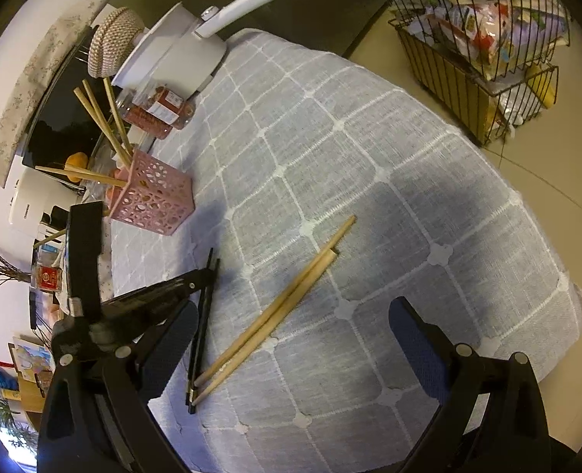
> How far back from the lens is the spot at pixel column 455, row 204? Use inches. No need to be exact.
5
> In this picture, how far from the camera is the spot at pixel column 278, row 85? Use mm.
268
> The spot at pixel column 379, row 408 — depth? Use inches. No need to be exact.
5
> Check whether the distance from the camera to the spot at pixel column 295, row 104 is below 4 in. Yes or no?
no
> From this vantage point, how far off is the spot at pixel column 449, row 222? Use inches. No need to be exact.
5
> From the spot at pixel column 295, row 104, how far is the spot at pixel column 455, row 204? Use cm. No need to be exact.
20
